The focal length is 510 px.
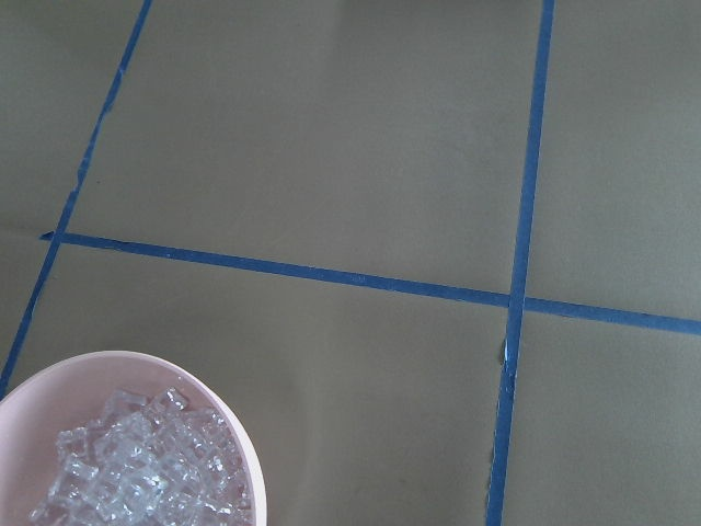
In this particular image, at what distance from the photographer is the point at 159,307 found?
0.425m

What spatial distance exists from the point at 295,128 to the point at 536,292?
0.817ft

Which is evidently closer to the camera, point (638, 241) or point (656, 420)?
point (656, 420)

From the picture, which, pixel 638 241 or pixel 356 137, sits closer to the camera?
pixel 638 241

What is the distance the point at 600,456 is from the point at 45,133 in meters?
0.562

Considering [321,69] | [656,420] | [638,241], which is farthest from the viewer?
[321,69]

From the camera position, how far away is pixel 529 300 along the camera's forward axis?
14.87 inches

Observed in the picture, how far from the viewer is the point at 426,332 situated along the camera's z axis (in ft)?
1.256

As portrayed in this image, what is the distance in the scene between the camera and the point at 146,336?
1.372 feet

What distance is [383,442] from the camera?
36.4 centimetres

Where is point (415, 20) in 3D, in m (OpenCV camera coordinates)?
(0.059, -0.224, 0.471)

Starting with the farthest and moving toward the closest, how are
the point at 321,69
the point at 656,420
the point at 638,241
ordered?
the point at 321,69, the point at 638,241, the point at 656,420

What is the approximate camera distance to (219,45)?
50.0 centimetres

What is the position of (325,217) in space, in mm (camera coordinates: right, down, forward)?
(-22, -37, 425)

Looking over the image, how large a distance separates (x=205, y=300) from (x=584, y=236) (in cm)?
30.5

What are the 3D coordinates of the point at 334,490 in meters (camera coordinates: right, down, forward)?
(-0.012, 0.163, 0.359)

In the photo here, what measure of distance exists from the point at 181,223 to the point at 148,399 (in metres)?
0.156

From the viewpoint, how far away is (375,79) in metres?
0.459

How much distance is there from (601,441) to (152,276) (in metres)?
0.369

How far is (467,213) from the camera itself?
40.6 centimetres

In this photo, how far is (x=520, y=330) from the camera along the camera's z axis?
1.222ft

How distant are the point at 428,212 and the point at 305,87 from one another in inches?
6.72
